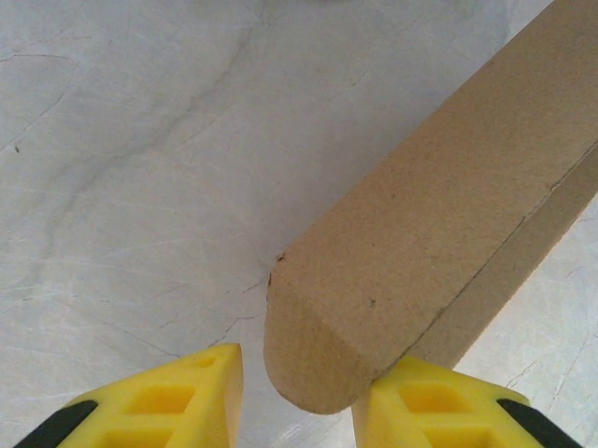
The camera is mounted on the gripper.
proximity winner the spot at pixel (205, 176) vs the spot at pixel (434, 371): the spot at pixel (434, 371)
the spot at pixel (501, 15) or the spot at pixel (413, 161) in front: the spot at pixel (413, 161)
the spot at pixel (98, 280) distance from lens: 20.7 cm
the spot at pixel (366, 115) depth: 24.8 cm
